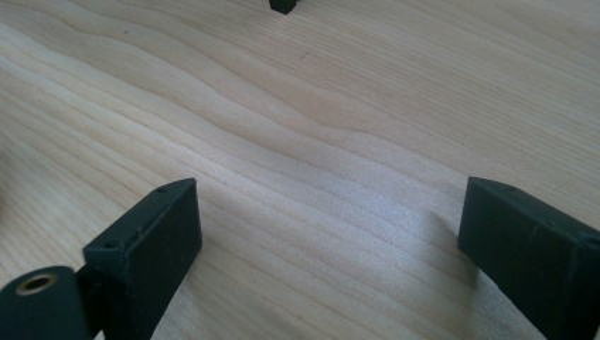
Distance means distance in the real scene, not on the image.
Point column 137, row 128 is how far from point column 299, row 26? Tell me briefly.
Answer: Roughly 6 centimeters in a straight line.
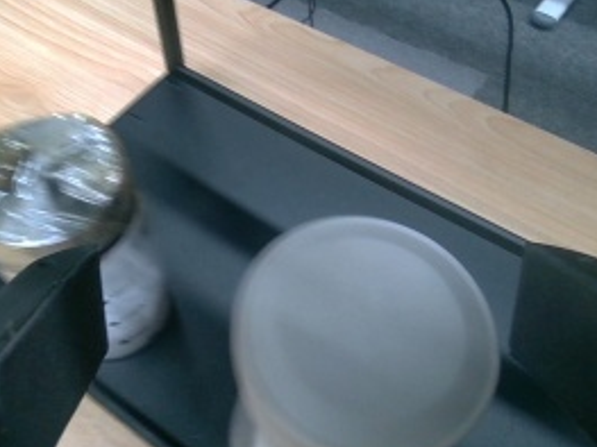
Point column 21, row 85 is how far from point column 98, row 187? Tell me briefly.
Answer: Roughly 25 centimeters in a straight line.
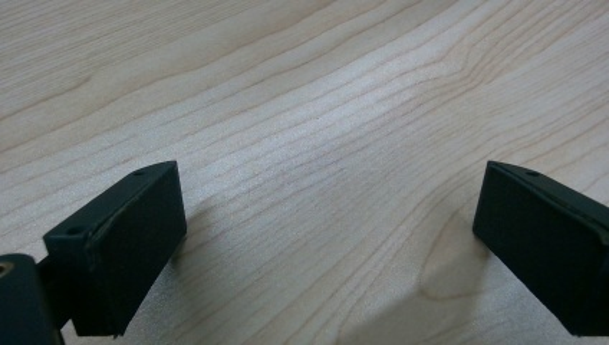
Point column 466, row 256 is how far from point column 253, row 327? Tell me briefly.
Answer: Roughly 8 centimeters in a straight line.
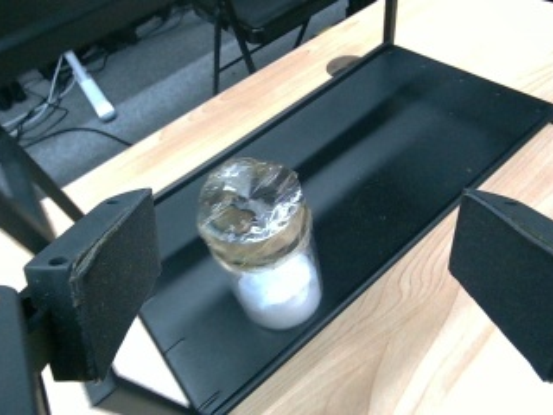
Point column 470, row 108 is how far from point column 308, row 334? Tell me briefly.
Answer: Roughly 27 centimeters in a straight line.
